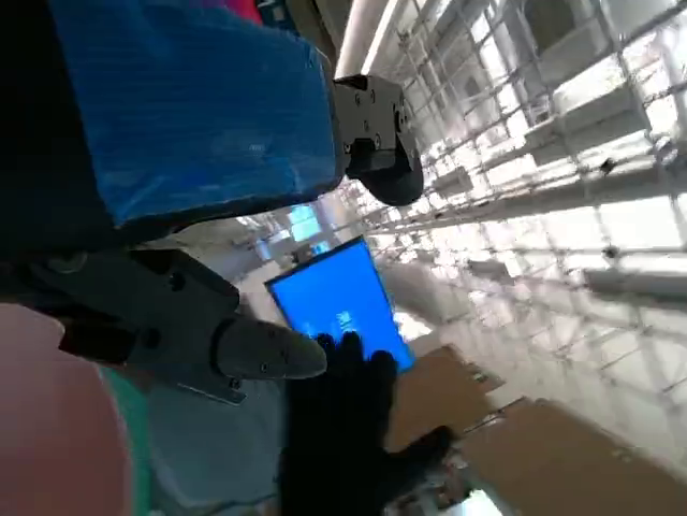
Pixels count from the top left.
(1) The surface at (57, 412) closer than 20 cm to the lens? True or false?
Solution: false
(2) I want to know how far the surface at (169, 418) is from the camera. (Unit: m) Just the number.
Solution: 1.127
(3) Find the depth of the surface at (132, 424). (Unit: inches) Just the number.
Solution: 20.9
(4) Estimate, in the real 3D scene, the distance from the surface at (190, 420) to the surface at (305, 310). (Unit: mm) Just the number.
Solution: 530
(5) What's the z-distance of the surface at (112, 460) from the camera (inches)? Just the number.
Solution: 12.7
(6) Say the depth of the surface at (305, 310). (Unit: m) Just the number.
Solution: 1.500
